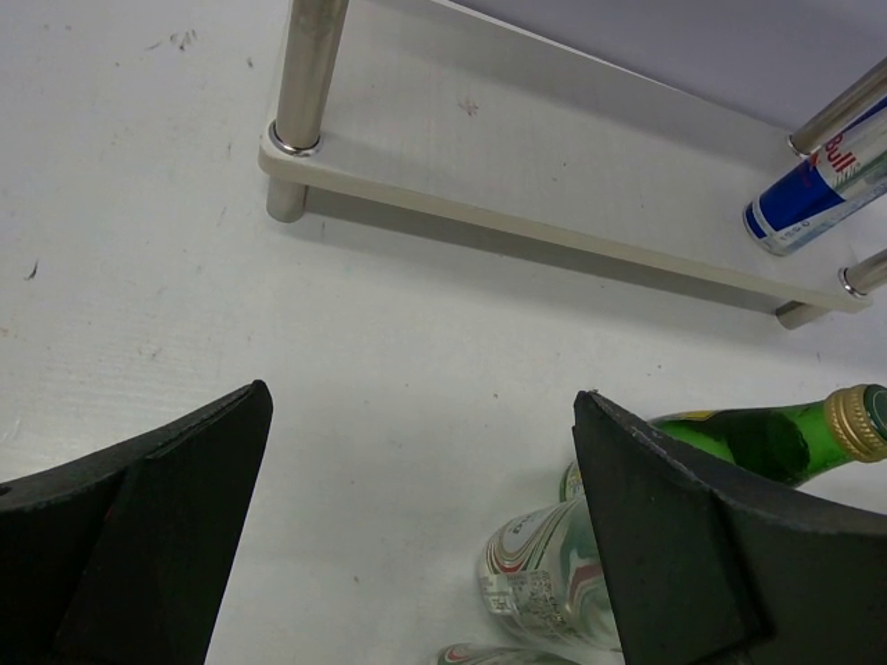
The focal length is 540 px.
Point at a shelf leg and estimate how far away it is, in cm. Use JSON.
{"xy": [319, 20], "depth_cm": 24.2}
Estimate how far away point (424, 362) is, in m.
0.35
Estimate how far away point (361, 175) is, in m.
0.32
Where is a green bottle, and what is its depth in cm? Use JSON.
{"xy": [790, 444], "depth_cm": 22.2}
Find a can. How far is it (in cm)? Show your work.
Position in the image: (841, 176)
Edge pixels: (810, 156), (853, 213)
Size in pixels = sqrt((853 - 810)^2 + (213 - 156)^2) = 71 px
Real size ≈ 5.0 cm
Distance = focal length * real size / size in pixels = 540 * 5.0 / 71 = 38.0 cm
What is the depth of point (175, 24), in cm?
40.2
